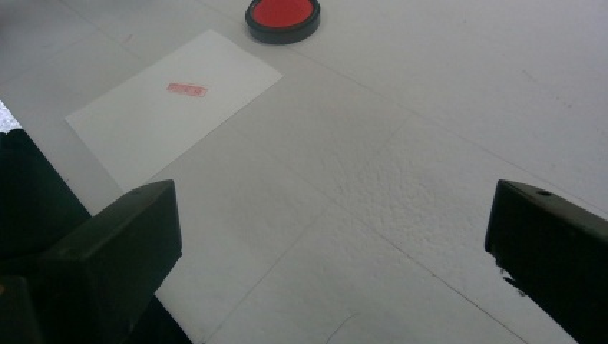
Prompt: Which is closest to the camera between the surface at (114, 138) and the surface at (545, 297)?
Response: The surface at (545, 297).

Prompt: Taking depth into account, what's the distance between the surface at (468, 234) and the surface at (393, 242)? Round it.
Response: 0.04m.

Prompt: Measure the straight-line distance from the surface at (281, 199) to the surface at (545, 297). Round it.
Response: 0.14m.

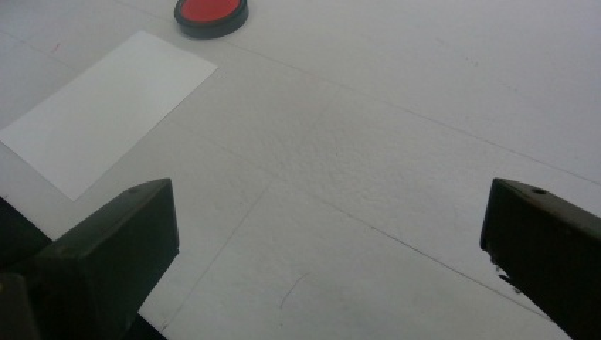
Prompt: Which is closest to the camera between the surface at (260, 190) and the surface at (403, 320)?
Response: The surface at (403, 320).

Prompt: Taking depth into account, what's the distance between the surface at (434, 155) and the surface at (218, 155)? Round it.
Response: 0.15m.

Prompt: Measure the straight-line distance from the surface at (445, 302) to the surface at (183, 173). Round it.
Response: 0.18m.

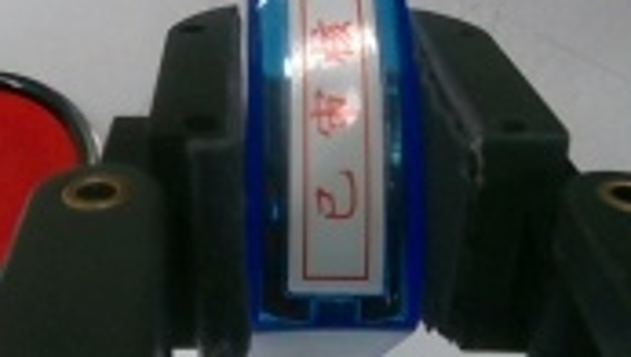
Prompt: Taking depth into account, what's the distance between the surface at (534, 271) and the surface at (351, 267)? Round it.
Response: 0.02m.

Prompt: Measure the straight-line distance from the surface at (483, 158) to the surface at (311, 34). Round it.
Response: 0.03m.

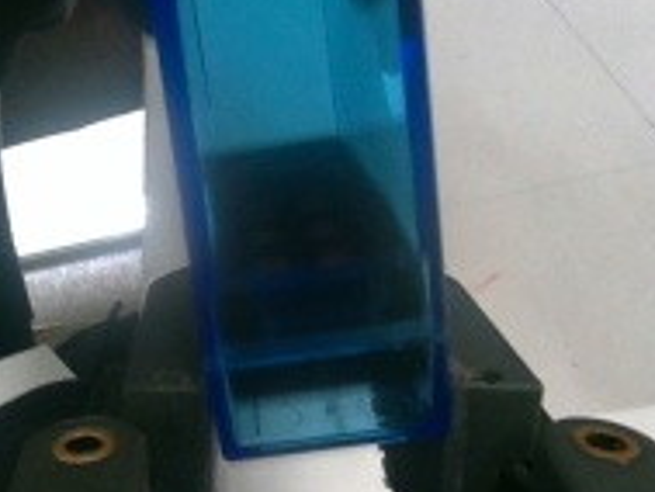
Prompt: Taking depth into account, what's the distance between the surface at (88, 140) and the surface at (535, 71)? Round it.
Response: 1.20m.

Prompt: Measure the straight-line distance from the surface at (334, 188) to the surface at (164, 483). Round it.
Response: 0.04m.

